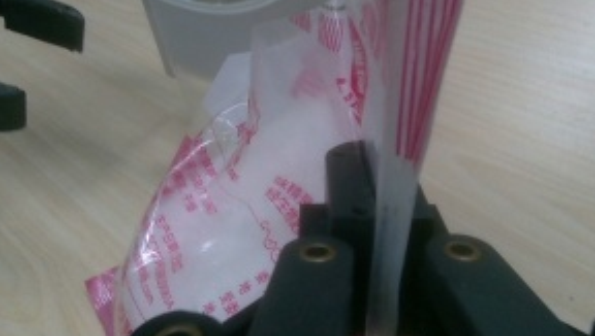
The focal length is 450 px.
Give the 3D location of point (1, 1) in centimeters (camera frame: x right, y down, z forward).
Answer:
(-15.2, -8.6, 23.2)

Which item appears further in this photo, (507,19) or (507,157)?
(507,19)

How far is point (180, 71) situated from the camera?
0.713 feet

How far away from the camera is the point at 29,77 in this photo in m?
0.36

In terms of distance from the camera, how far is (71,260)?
22.9 cm

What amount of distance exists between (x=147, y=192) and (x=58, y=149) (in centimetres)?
8.2

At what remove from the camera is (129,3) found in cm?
42.6

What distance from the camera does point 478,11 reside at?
344 millimetres

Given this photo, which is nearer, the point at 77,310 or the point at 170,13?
the point at 170,13

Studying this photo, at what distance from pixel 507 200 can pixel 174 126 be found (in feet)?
0.66

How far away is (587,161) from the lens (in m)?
0.23

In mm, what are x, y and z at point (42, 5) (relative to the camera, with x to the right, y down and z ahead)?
(-131, -84, 233)

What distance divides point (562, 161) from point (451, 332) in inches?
8.32

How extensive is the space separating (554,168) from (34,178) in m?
0.29

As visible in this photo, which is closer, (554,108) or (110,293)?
(110,293)

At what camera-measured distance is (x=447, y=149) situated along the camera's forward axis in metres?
0.25

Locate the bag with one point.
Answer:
[234, 209]

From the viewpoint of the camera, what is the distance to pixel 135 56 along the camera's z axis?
358mm
